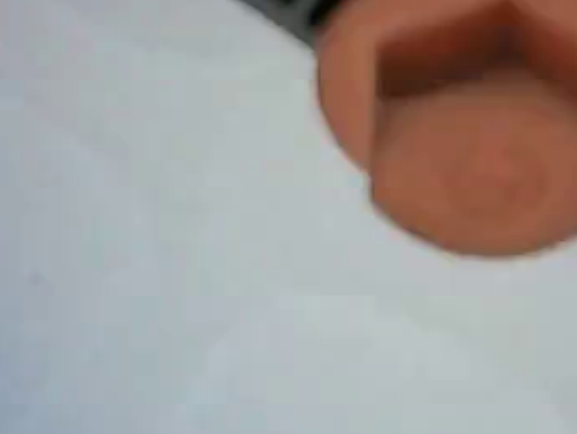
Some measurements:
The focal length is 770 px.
[INFO] depth of the spot at x=473, y=328 (millimetres): 249
[INFO] camera depth of the spot at x=291, y=188 (millimetres): 231
[INFO] estimated depth of the spot at x=86, y=119 (millimetres): 221
